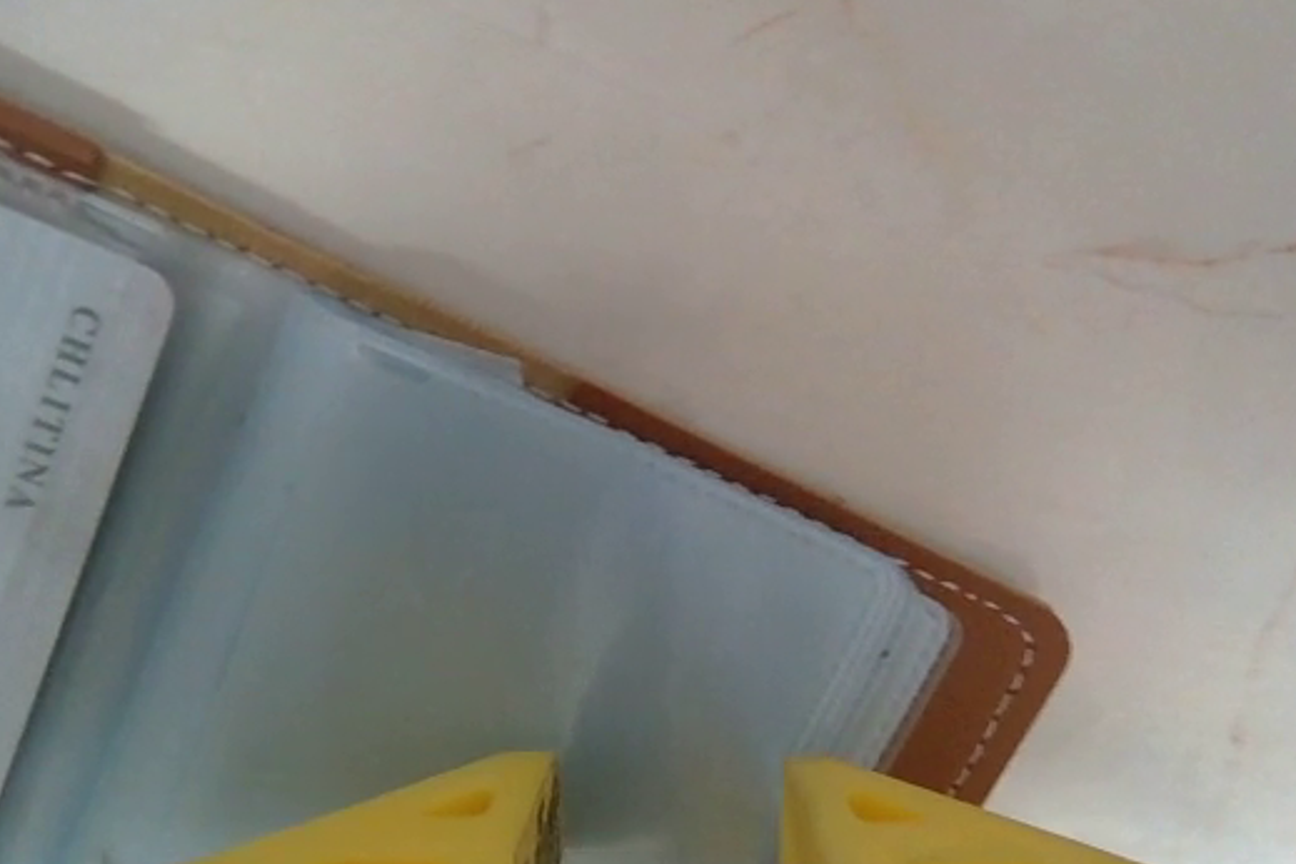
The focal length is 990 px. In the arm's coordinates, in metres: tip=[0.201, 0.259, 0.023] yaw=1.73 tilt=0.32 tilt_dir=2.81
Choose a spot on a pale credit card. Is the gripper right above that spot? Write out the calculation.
Pale credit card: pixel (11, 333)
Going straight down, the gripper lands at: (671, 794)
Offset right in the picture ≈ -0.055 m
Offset up in the picture ≈ 0.044 m
Picture right, in the arm's axes = (cos(yaw), sin(yaw)) = (cos(1.73), sin(1.73)) = (-0.159, 0.987)
Picture up, in the arm's axes = (-sin(yaw), cos(yaw)) = (-0.987, -0.159)
Move = offset right · picture right + offset up · picture up = -0.055 · (-0.159, 0.987) + 0.044 · (-0.987, -0.159) = (-0.035, -0.061) m
Goal = tip + move = (0.201, 0.259) + (-0.035, -0.061) = (0.166, 0.198) m
Length of the move = √((-0.035)² + (-0.061)²) = 0.070 m
Lined up (within 0.02 m)? 0.070 ≥ 0.02, so no
